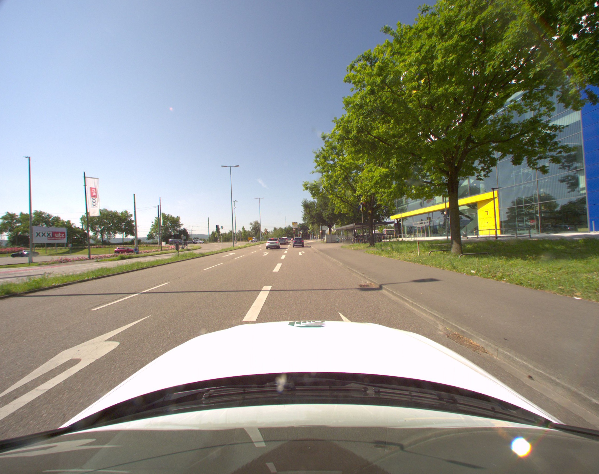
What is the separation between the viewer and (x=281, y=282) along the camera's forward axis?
7.81 meters

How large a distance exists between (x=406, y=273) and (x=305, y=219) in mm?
41701

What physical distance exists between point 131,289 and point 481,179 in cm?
2048

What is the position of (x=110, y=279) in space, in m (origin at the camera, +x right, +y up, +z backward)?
(-7.70, -1.74, -8.93)

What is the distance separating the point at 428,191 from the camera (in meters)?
12.1

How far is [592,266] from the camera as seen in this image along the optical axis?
6113mm

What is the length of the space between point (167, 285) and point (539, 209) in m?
30.8

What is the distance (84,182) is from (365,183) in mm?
35681

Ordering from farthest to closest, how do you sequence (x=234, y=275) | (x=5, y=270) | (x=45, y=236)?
(x=45, y=236)
(x=5, y=270)
(x=234, y=275)

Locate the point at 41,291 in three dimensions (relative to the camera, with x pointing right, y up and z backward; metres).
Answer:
(-8.20, -1.73, -7.01)

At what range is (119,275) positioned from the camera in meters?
10.1

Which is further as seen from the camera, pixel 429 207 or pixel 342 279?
pixel 429 207

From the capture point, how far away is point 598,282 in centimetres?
514

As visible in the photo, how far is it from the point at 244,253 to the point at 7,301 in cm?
1698

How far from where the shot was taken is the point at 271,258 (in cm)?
1695

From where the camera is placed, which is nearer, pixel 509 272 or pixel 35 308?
pixel 35 308

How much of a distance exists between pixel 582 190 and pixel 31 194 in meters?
58.6

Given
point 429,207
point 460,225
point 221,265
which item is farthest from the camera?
point 429,207

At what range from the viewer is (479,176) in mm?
15556

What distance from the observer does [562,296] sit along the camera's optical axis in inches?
177

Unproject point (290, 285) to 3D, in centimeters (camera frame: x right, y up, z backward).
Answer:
(-43, -158, -725)

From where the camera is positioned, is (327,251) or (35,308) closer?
(35,308)

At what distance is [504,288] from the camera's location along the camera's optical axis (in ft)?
17.5
